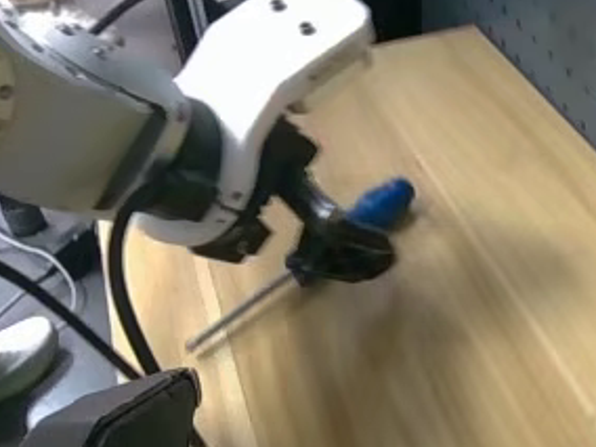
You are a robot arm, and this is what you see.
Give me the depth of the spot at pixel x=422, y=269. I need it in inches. I'd estimate 16.3 inches.
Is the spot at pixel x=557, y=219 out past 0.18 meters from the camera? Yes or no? yes
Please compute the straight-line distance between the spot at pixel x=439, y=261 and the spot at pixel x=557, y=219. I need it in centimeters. 6.8 centimeters
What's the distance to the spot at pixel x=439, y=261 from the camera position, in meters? I'd say 0.417 meters.
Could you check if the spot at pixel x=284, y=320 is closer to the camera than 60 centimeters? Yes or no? yes
